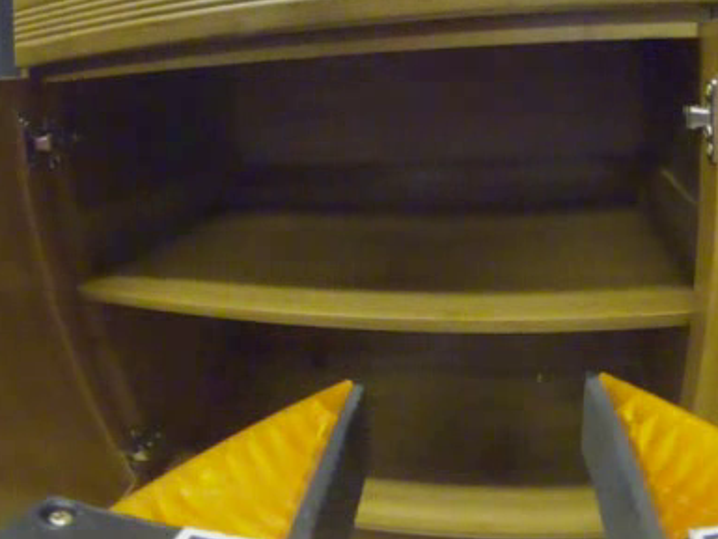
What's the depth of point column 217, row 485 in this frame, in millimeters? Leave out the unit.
112
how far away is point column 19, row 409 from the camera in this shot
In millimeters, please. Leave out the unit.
488
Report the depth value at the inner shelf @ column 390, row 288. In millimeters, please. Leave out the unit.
506
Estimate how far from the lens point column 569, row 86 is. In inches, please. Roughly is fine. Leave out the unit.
26
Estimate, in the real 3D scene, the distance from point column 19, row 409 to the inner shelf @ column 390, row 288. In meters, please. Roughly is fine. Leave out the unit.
0.38
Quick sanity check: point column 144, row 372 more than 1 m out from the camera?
nope
